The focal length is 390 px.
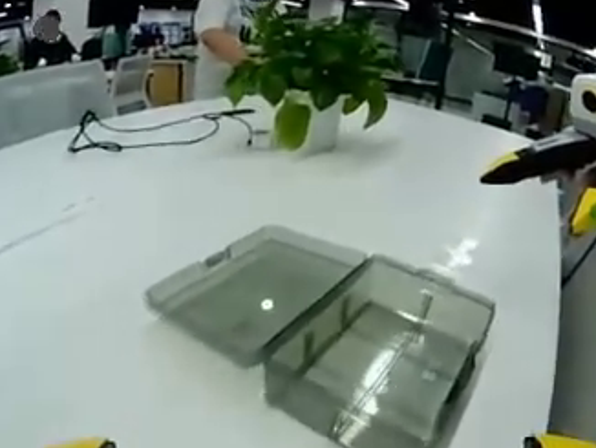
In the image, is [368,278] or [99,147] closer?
[368,278]

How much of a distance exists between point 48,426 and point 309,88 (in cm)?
65.6

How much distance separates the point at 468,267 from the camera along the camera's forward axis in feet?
1.390

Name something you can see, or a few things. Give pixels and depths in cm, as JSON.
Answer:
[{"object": "box", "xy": [372, 352], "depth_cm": 28.7}]

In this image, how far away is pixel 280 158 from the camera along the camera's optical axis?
0.732 meters

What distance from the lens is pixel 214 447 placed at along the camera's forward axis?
20.1 cm

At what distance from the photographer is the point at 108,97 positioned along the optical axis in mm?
1095

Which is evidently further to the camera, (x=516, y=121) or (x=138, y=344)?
(x=516, y=121)

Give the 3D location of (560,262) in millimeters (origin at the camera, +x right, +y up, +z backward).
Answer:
(380, -44, -466)

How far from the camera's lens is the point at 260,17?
723 mm

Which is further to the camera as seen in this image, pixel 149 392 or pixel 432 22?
pixel 432 22

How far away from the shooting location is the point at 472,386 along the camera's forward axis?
0.847ft

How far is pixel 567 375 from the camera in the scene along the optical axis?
0.913 feet

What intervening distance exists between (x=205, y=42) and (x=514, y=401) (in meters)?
1.603

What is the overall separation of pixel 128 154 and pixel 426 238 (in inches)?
22.62

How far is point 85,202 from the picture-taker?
19.81 inches

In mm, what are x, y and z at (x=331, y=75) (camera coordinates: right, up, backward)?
(60, 280, -687)

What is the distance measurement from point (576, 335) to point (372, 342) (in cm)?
23.6
